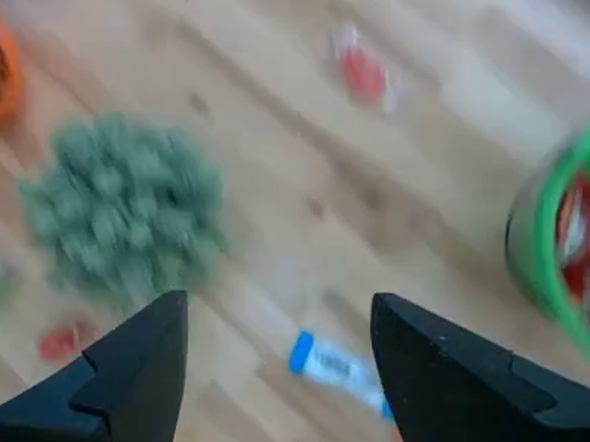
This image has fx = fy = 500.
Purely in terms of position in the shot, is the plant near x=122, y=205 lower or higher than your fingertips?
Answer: higher
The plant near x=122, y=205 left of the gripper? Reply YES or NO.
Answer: YES
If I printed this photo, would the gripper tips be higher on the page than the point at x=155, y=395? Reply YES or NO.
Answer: YES
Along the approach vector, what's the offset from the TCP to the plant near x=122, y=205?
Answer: 0.206 m
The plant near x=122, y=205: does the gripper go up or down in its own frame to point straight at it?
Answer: down
